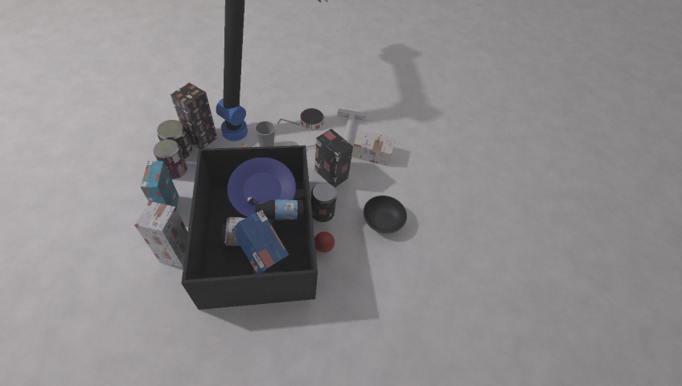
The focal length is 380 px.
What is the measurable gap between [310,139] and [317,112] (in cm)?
11.4

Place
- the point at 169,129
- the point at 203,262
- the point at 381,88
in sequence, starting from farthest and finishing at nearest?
the point at 381,88 > the point at 169,129 > the point at 203,262

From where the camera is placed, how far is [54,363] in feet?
2.837

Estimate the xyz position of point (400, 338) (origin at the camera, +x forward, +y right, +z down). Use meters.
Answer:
(0.964, 0.153, 0.371)

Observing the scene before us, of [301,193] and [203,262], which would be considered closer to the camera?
[203,262]

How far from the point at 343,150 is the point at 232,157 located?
1.061 feet

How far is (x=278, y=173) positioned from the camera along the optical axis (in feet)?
3.502

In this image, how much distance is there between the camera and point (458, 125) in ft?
4.796

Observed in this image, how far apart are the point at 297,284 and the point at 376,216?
37.2cm

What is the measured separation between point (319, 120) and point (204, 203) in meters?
0.519

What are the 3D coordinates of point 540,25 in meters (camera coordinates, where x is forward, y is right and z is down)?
(1.975, 1.043, -0.879)

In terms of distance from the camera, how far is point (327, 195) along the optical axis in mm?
1075

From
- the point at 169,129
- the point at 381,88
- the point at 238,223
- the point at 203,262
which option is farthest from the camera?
the point at 381,88

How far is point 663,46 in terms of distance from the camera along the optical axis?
6.413ft

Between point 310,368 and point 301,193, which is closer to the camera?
point 310,368

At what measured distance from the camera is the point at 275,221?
3.717 ft

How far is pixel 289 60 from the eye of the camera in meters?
1.614

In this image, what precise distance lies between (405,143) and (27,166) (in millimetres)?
1237

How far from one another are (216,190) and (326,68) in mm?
743

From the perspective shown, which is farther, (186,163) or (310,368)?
(186,163)

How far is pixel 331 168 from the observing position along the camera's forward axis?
46.11 inches

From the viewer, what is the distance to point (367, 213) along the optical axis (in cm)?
116.4

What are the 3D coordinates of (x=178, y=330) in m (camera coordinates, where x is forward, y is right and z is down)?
(0.929, -0.399, 0.340)
